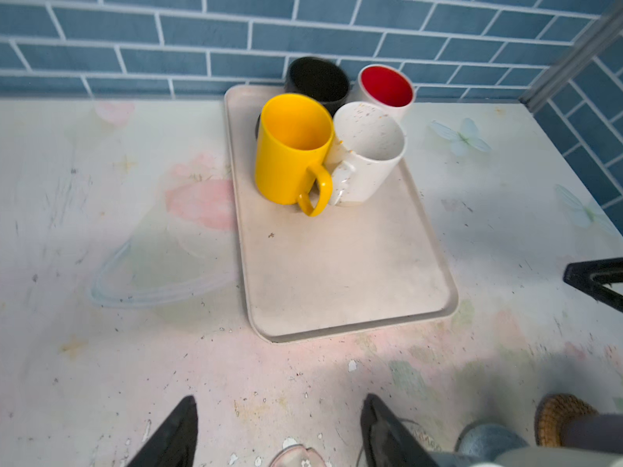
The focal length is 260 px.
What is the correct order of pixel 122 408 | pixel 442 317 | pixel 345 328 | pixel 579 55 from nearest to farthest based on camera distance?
pixel 122 408 → pixel 345 328 → pixel 442 317 → pixel 579 55

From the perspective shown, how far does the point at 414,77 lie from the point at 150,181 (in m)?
0.512

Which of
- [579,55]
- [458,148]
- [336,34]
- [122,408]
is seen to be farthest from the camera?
[579,55]

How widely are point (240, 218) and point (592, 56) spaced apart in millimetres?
740

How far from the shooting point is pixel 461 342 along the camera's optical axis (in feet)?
1.120

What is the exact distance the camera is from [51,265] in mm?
248

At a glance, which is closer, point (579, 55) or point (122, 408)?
point (122, 408)

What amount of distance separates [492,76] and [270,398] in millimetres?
702

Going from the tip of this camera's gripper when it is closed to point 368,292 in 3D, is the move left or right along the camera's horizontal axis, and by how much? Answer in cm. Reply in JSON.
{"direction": "right", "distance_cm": 8.0}

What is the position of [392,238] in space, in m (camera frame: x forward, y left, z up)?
(0.384, -0.109, -0.009)

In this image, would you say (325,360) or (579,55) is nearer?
(325,360)

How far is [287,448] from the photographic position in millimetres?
236

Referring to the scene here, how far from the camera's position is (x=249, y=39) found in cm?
40.4

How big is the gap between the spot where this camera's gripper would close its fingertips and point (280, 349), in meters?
0.196

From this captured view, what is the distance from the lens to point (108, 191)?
0.304 meters

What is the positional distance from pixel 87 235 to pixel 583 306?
668mm

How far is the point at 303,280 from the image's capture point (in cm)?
31.7

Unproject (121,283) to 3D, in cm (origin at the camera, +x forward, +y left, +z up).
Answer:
(26.0, 20.9, -5.1)

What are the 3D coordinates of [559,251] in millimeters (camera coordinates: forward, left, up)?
(464, -382, -30)

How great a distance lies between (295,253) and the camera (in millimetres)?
330

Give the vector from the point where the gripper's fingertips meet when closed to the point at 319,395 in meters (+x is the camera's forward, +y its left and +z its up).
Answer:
(0.176, -0.020, -0.100)

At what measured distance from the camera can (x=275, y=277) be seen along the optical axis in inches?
12.13

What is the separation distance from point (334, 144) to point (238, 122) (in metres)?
0.183

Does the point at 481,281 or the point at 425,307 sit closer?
the point at 425,307

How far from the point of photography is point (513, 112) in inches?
24.74

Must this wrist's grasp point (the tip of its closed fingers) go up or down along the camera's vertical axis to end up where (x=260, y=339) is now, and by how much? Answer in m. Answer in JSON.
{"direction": "down", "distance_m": 0.051}

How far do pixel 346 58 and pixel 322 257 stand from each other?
13.33 inches
